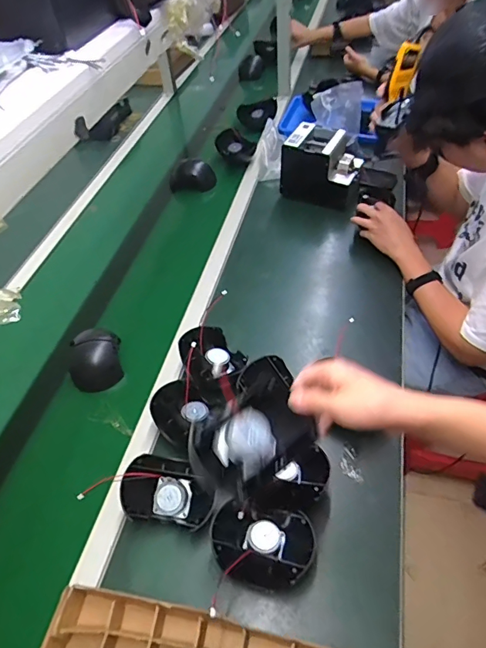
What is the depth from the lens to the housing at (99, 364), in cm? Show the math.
Edge pixels: (95, 328), (95, 393)
True size across the line of sight ≈ 12.3 cm
Size in the image = 393 - 328 = 65 px
Focal length ≈ 440 px
Depth = focal length * true size / size in the image = 440 * 12.3 / 65 = 83.3 cm
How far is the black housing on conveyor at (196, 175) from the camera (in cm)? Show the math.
Edge pixels: (170, 178), (216, 178)
True size across the line of sight ≈ 13.1 cm
Size in the image = 216 - 170 = 46 px
Depth = focal length * true size / size in the image = 440 * 13.1 / 46 = 125.3 cm
